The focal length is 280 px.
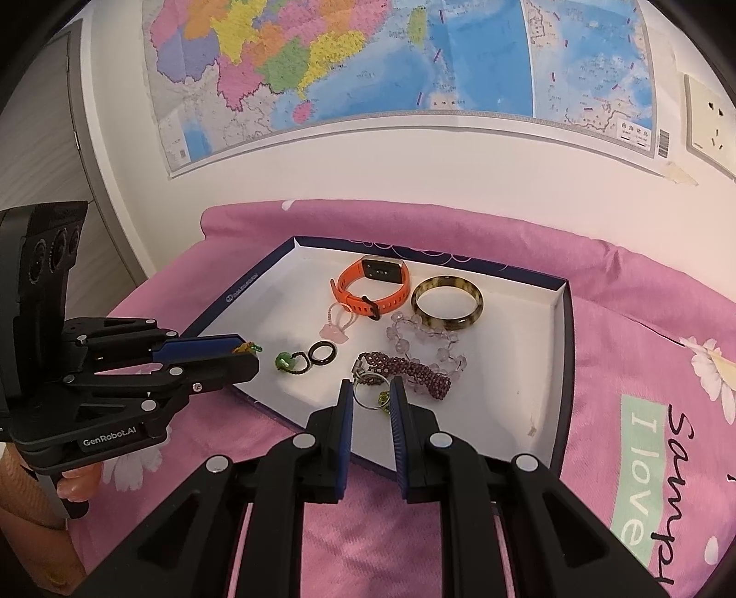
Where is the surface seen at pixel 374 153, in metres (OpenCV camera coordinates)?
(0.006, -0.196, 0.296)

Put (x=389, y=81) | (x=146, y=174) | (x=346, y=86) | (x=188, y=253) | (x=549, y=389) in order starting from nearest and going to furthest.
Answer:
(x=549, y=389) → (x=389, y=81) → (x=346, y=86) → (x=188, y=253) → (x=146, y=174)

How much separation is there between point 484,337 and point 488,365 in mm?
26

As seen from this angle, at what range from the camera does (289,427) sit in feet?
0.55

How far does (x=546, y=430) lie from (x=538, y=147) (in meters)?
0.25

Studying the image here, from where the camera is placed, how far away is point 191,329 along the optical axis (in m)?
0.23

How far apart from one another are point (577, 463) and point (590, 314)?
0.447 feet

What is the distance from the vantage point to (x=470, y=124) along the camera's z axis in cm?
22.1

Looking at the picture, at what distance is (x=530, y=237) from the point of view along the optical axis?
0.25 meters

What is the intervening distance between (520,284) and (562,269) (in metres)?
0.08

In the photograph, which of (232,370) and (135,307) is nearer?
(232,370)

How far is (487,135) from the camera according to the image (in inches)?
8.73

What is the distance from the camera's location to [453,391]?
179mm

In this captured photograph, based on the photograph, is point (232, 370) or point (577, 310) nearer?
point (232, 370)

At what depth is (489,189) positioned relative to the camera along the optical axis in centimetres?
25.9

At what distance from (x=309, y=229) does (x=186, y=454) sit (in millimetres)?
328

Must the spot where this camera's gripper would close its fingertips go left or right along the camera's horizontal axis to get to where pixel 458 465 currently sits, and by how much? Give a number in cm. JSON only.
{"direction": "right", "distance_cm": 2.3}

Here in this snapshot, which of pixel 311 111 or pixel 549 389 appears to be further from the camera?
pixel 311 111

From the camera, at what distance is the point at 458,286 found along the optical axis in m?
0.25

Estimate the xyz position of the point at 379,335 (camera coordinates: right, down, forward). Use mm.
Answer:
(8, 14, 224)

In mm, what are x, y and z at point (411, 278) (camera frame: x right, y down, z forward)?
(39, -38, 263)

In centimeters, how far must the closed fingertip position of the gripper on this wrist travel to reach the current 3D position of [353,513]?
7.4

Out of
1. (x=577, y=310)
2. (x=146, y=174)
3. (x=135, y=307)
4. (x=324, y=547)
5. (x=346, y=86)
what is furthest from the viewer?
(x=146, y=174)

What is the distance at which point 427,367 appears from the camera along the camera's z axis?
0.591 ft

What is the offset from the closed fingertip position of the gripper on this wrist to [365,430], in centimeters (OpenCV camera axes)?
(-0.3, 3.5, 4.0)

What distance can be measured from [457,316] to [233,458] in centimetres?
20.4

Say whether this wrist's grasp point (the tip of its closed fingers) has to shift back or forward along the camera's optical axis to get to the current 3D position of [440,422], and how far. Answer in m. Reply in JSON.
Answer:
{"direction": "forward", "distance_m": 0.035}
